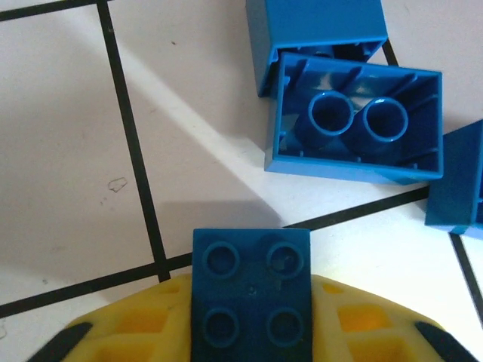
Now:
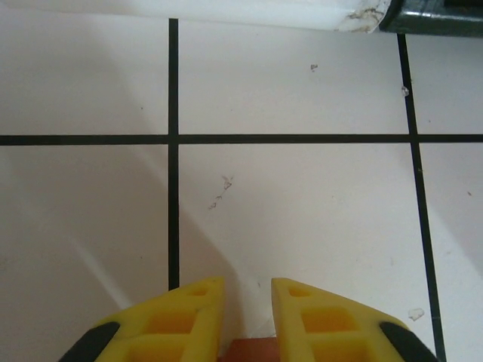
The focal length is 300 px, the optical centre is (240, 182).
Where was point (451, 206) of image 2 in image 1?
[152, 60]
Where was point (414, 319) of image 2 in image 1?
[116, 190]
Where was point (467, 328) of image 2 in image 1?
[181, 187]
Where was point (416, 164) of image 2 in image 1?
[104, 25]
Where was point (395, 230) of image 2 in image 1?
[84, 99]
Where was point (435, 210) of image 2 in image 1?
[131, 68]
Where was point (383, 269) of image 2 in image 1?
[72, 144]
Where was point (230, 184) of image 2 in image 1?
out of view
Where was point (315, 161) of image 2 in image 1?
out of view
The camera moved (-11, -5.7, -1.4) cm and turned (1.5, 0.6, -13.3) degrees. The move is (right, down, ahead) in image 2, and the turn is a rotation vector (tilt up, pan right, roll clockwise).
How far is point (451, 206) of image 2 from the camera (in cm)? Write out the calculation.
In image 1: (152, 60)
Lens distortion: small
Without the rotation = (152, 60) rotated by (-1.5, -0.6, 13.3) degrees = (179, 52)
Disparity in x = 179 - 451 = -272 px
Pixels from centre = 179 - 240 = -61 px
Depth = (focal length * move right - pixels from centre * move ahead) / disparity = (300 * (-11) - (-61) * (-1.4)) / (-272) = (-3300 - 85.4) / (-272) = -3385.4 / (-272) = 12.4 cm
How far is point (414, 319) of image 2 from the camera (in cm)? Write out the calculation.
In image 1: (116, 190)
Lens distortion: small
Without the rotation = (116, 190) rotated by (-1.5, -0.6, 13.3) degrees = (113, 169)
Disparity in x = 113 - 414 = -301 px
Pixels from centre = 113 - 240 = -127 px
Depth = (focal length * move right - pixels from centre * move ahead) / disparity = (300 * (-11) - (-127) * (-1.4)) / (-301) = (-3300 - 177.8) / (-301) = -3477.8 / (-301) = 11.6 cm
